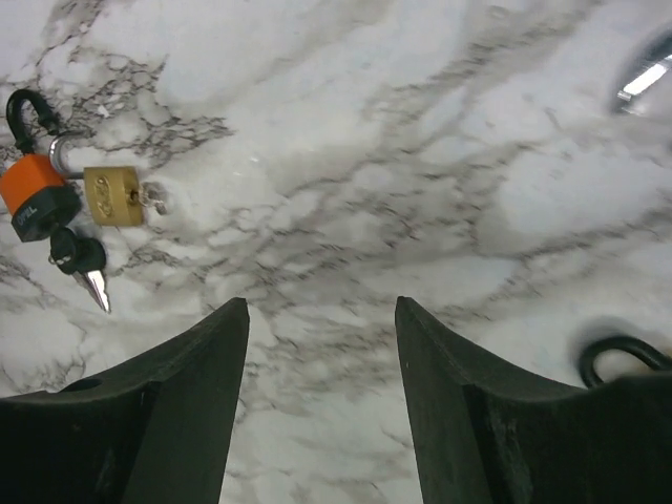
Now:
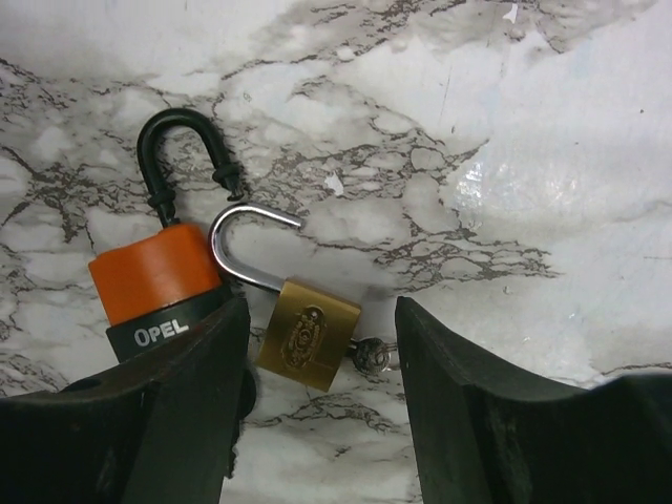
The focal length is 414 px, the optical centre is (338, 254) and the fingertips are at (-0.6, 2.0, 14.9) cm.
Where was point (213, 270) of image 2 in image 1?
[55, 176]
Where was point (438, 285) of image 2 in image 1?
[172, 158]
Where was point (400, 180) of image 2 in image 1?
[132, 96]
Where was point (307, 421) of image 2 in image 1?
[135, 268]
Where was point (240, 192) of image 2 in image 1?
[55, 129]
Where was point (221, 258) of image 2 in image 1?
[59, 170]
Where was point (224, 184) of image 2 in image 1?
[44, 126]
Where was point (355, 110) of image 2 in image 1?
[98, 61]
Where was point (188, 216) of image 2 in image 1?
[42, 152]
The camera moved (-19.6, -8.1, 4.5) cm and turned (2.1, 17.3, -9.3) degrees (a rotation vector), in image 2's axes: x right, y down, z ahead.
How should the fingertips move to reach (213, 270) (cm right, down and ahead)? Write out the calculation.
In image 1: (55, 176)
Lens distortion: small
With the camera's turn undone = (55, 176) rotated by (-2.1, -17.3, 9.3) degrees = (-156, 99)
Parallax in x = -156 - 213 = -369 px
Pixels from centre = -156 - 338 = -494 px
Depth = (focal length * move right - pixels from centre * move ahead) / parallax = (414 * (-19.6) - (-494) * 4.5) / (-369) = (-8114.4 - (-2223)) / (-369) = -5891.4 / (-369) = 16.0 cm
Right of the camera = (x - centre x) * depth / focal length = (213 - 338) * 16.0 / 414 = -4.8 cm
Down from the camera = (y - centre y) * depth / focal length = (270 - 254) * 16.0 / 414 = 0.6 cm
From the fingertips = (right, down, depth) - fingertips = (-4.8, 0.6, 16.0) - (-0.6, 2.0, 14.9) = (-4.2, -1.4, 1.1) cm
Would the fingertips close on that exact spot? no
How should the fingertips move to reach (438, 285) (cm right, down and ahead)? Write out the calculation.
In image 1: (172, 158)
Lens distortion: small
With the camera's turn undone = (172, 158) rotated by (-2.1, -17.3, 9.3) degrees = (26, 116)
Parallax in x = 26 - 438 = -412 px
Pixels from centre = 26 - 338 = -312 px
Depth = (focal length * move right - pixels from centre * move ahead) / parallax = (414 * (-19.6) - (-312) * 4.5) / (-412) = (-8114.4 - (-1404)) / (-412) = -6710.4 / (-412) = 16.3 cm
Right of the camera = (x - centre x) * depth / focal length = (438 - 338) * 16.3 / 414 = 3.9 cm
Down from the camera = (y - centre y) * depth / focal length = (285 - 254) * 16.3 / 414 = 1.2 cm
From the fingertips = (right, down, depth) - fingertips = (3.9, 1.2, 16.3) - (-0.6, 2.0, 14.9) = (4.5, -0.8, 1.4) cm
Would the fingertips close on that exact spot? maybe
